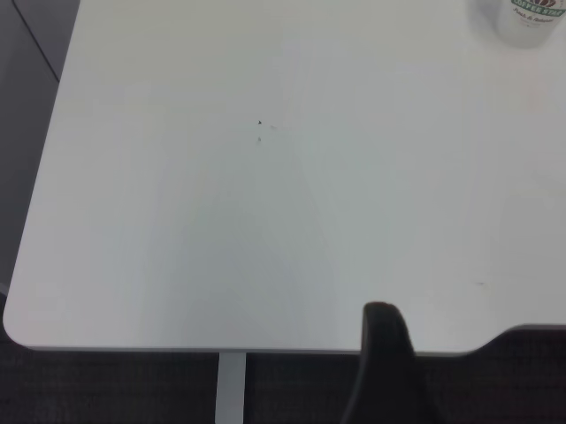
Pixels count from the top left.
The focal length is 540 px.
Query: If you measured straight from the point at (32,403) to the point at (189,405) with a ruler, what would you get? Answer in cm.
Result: 35.1cm.
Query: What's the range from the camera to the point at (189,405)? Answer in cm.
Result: 120.9cm.
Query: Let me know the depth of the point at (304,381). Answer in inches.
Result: 48.3in.
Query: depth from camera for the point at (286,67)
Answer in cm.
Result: 60.4cm.
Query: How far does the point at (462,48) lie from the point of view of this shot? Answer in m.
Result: 0.613m.
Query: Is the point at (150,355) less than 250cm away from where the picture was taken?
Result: Yes.
